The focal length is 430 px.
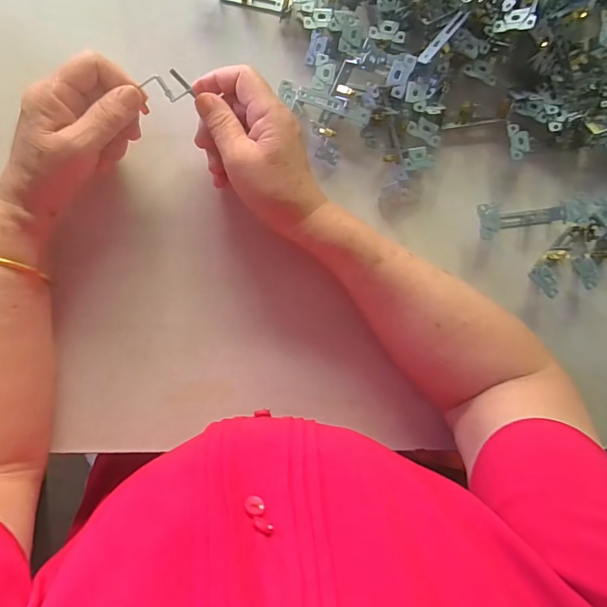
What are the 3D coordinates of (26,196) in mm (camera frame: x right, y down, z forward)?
(-202, -79, 292)

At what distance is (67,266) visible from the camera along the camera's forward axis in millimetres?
351

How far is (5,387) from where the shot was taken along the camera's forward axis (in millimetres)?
311

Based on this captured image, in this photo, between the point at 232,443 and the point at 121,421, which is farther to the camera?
the point at 121,421

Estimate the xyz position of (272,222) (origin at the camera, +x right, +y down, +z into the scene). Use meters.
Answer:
(-0.025, -0.065, 0.332)

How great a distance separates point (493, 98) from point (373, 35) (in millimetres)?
131

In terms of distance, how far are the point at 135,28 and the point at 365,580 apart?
44.5cm

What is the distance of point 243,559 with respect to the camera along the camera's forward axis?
0.243m

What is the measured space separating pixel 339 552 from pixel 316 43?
0.388m

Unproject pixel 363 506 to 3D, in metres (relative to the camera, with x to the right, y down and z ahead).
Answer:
(0.033, 0.114, 0.270)

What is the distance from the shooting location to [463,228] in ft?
1.392

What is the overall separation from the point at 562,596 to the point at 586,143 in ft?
1.228

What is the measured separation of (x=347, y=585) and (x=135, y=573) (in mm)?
107

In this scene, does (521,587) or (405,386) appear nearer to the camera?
(521,587)

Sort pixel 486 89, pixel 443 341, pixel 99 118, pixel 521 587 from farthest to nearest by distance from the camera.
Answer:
pixel 486 89
pixel 443 341
pixel 99 118
pixel 521 587

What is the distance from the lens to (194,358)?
38.7 centimetres

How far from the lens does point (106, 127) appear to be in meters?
0.289

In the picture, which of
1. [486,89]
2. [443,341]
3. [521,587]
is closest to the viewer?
[521,587]

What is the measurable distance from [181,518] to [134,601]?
0.042 metres

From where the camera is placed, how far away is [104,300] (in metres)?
0.366

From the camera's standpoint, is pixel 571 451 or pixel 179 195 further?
pixel 179 195

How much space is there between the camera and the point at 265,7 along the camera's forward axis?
0.374 m

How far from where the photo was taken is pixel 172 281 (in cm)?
37.9
